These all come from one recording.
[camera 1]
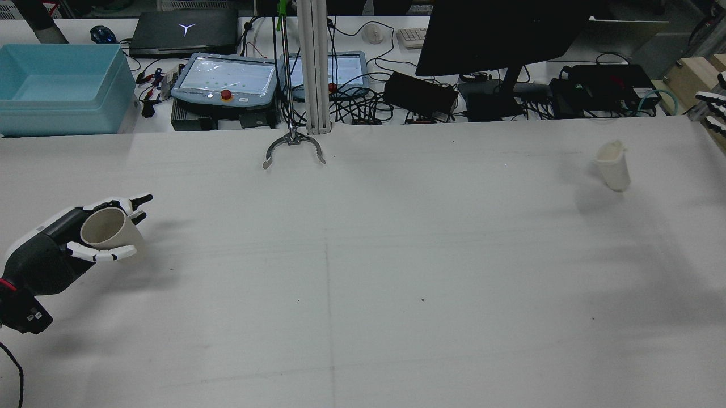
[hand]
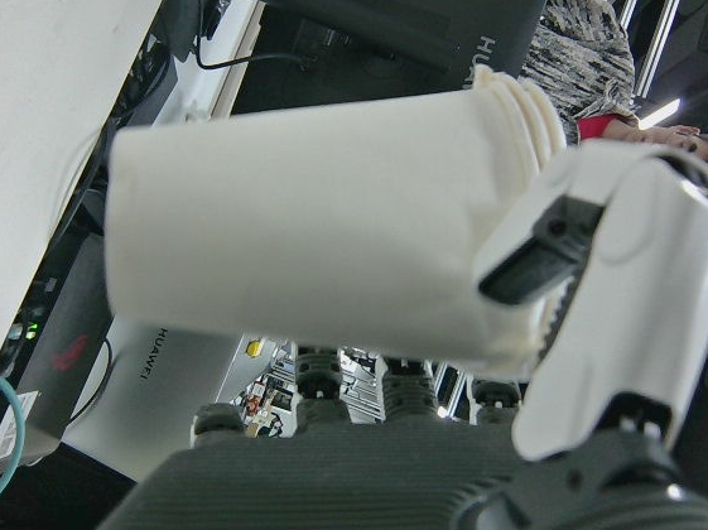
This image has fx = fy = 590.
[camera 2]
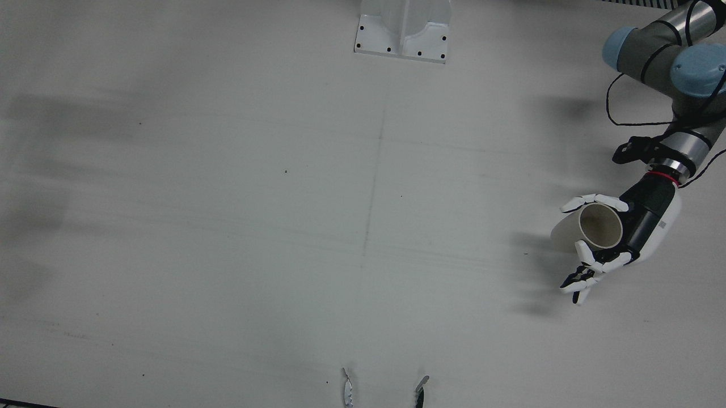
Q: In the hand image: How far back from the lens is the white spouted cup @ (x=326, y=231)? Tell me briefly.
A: Roughly 6.9 inches from the viewpoint.
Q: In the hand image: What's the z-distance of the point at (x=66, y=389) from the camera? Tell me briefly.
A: Estimated at 24.9 inches.
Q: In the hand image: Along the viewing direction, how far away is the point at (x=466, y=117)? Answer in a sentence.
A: The depth is 7.2 inches.
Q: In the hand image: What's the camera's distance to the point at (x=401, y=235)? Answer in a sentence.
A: That's 6.6 inches.
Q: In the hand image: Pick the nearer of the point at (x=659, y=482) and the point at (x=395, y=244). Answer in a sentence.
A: The point at (x=659, y=482) is the nearer one.
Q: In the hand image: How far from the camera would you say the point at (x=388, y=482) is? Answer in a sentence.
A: It's 3.3 inches away.
